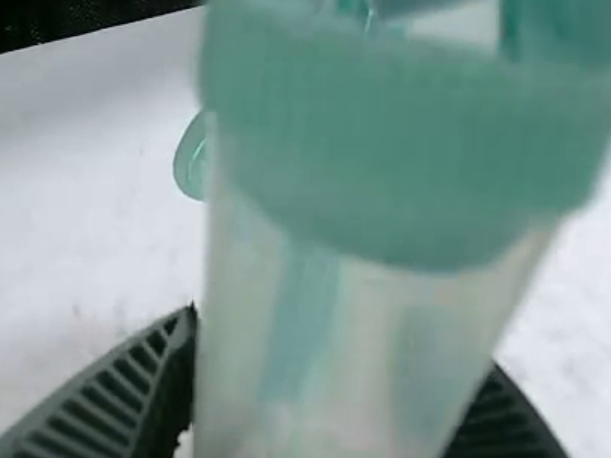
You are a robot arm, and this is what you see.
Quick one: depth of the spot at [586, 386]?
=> Estimated at 27.5 centimeters.
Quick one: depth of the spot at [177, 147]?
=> Estimated at 36.8 centimeters.
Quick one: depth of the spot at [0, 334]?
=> Estimated at 27.8 centimeters.
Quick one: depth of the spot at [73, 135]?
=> Estimated at 37.3 centimeters.
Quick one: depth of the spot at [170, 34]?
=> Estimated at 45.4 centimeters.
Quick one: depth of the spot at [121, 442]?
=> Estimated at 9.3 centimeters.
